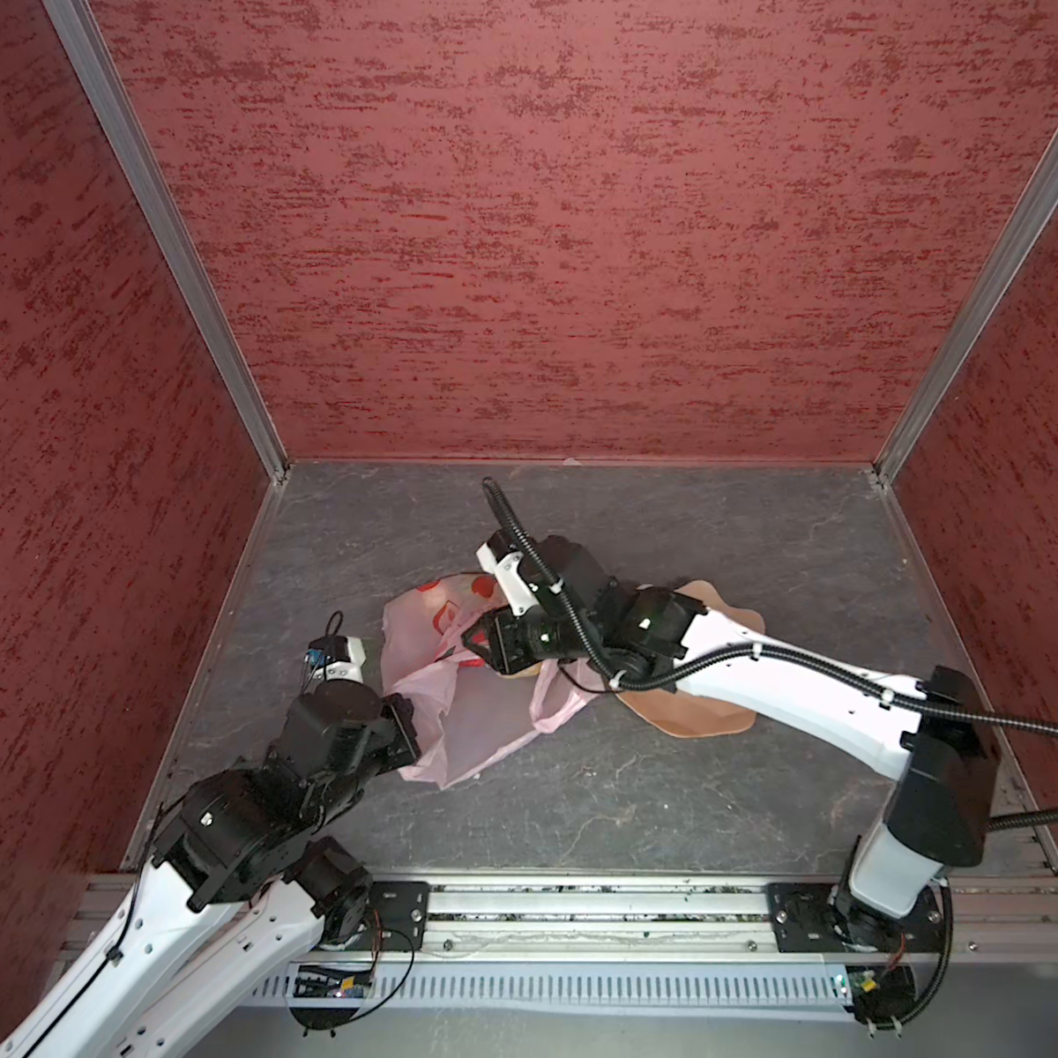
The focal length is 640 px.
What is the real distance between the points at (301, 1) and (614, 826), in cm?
104.6
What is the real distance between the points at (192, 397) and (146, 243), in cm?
22.2
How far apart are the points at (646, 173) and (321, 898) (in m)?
0.934
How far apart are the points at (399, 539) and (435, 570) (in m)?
0.100
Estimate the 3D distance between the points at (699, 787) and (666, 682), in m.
0.417
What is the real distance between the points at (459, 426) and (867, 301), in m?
0.719
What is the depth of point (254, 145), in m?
0.831
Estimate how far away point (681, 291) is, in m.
0.982
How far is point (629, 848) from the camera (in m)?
0.808
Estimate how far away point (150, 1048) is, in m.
0.508
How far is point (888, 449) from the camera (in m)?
1.238
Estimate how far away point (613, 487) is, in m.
1.209
